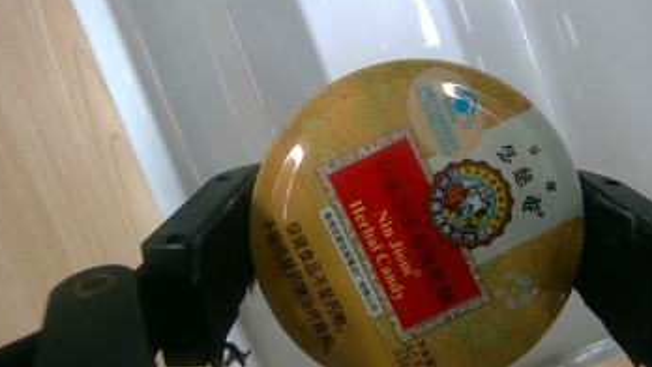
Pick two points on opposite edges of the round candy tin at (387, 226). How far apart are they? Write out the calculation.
Real size: about 6.6 cm
Edge pixels: (251, 226), (581, 226)
Apparent size = 581 - 251 = 330 px
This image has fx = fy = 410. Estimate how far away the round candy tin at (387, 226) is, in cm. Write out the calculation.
Depth = focal length * real size / apparent size = 410 * 6.6 / 330 = 8.2 cm
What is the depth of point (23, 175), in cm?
21.0
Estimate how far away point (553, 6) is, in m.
0.212
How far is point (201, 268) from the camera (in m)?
0.067
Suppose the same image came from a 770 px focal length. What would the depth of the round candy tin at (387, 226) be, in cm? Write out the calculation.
Depth = focal length * real size / apparent size = 770 * 6.6 / 330 = 15.4 cm
